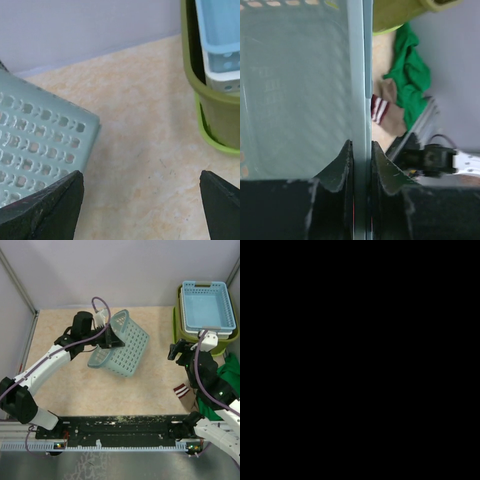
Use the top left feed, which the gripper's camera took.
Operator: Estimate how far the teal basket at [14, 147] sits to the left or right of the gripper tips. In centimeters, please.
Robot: Should be 16.8cm left.
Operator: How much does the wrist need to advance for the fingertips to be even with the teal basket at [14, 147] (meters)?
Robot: Roughly 0.111m.
